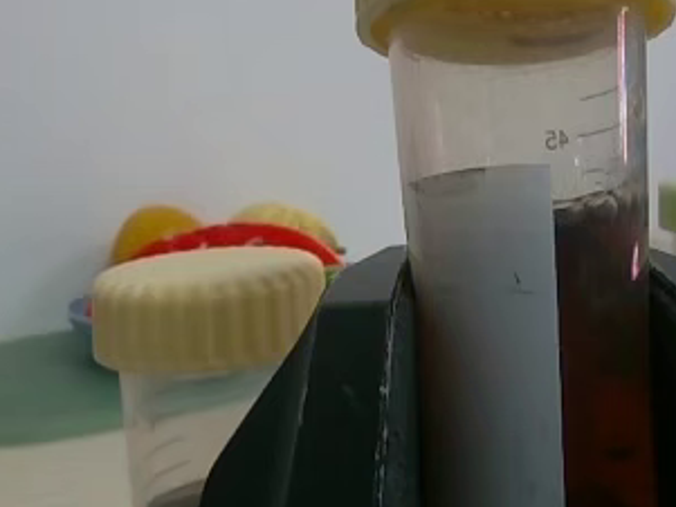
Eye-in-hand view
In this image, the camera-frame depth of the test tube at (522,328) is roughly 0.077m.
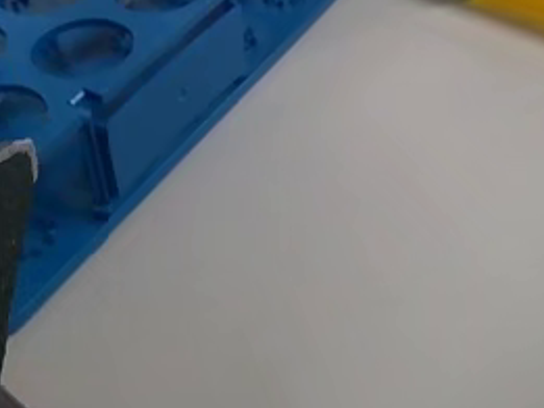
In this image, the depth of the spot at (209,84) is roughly 0.255m.
